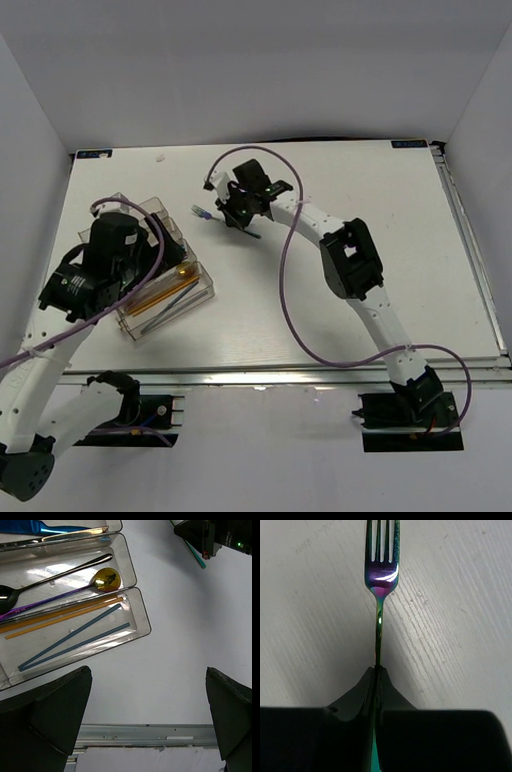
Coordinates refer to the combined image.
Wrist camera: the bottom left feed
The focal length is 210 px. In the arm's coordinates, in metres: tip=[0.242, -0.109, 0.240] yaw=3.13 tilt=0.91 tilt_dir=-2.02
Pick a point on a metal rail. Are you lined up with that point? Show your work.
Metal rail: at (148, 734)
Where the gripper would land if lowered vertically: (88, 647)
Gap right in the image ≈ 0.119 m
Gap up in the image ≈ -0.189 m
Image right, in the arm's axes = (cos(yaw), sin(yaw)) = (cos(3.13), sin(3.13)) = (-1.000, 0.012)
Image up, in the arm's axes = (-sin(yaw), cos(yaw)) = (-0.012, -1.000)
Move = gap right × image right + gap up × image up = 0.119 × (-1.000, 0.012) + (-0.189) × (-0.012, -1.000) = (-0.117, 0.190) m
Target = tip + move = (0.242, -0.109) + (-0.117, 0.190) = (0.125, 0.081) m
Distance to move = √((-0.117)² + 0.190²) = 0.223 m
Lined up (within 0.02 m)? 0.223 ≥ 0.02, so no
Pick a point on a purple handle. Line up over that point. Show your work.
Purple handle: at (54, 599)
Where the gripper would land if lowered vertically: (88, 647)
Gap right in the image ≈ -0.050 m
Gap up in the image ≈ 0.077 m
Image right, in the arm's axes = (cos(yaw), sin(yaw)) = (cos(3.13), sin(3.13)) = (-1.000, 0.012)
Image up, in the arm's axes = (-sin(yaw), cos(yaw)) = (-0.012, -1.000)
Move = gap right × image right + gap up × image up = -0.050 × (-1.000, 0.012) + 0.077 × (-0.012, -1.000) = (0.049, -0.078) m
Target = tip + move = (0.242, -0.109) + (0.049, -0.078) = (0.291, -0.187) m
Distance to move = √(0.049² + (-0.078)²) = 0.092 m
Already lined up (within 0.02 m)? 0.092 ≥ 0.02, so no
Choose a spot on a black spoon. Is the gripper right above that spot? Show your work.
Black spoon: at (2, 595)
Where the gripper would land if lowered vertically: (88, 647)
Gap right in the image ≈ -0.115 m
Gap up in the image ≈ 0.076 m
Image right, in the arm's axes = (cos(yaw), sin(yaw)) = (cos(3.13), sin(3.13)) = (-1.000, 0.012)
Image up, in the arm's axes = (-sin(yaw), cos(yaw)) = (-0.012, -1.000)
Move = gap right × image right + gap up × image up = -0.115 × (-1.000, 0.012) + 0.076 × (-0.012, -1.000) = (0.114, -0.077) m
Target = tip + move = (0.242, -0.109) + (0.114, -0.077) = (0.356, -0.186) m
Distance to move = √(0.114² + (-0.077)²) = 0.138 m
Lined up (within 0.02 m)? 0.138 ≥ 0.02, so no
